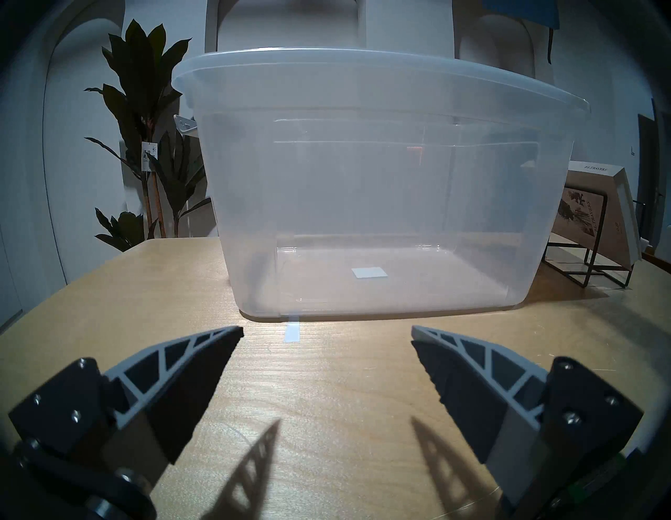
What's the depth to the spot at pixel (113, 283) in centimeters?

Looks like 33.4 centimetres.

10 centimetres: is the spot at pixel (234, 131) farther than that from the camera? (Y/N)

Y

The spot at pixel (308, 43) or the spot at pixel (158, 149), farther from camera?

the spot at pixel (308, 43)

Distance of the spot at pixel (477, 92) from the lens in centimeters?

17.7 centimetres or so.

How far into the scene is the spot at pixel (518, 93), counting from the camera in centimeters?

Around 17.7 centimetres.

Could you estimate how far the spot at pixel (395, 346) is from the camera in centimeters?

Around 22.2 centimetres.

